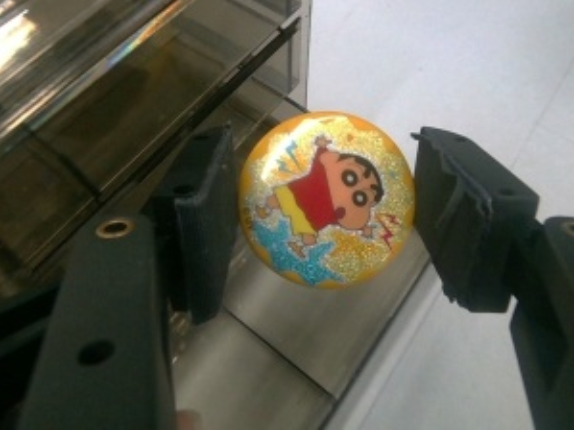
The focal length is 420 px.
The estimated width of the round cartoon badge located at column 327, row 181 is 4.3 centimetres.
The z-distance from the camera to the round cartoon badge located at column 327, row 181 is 9.7 centimetres.
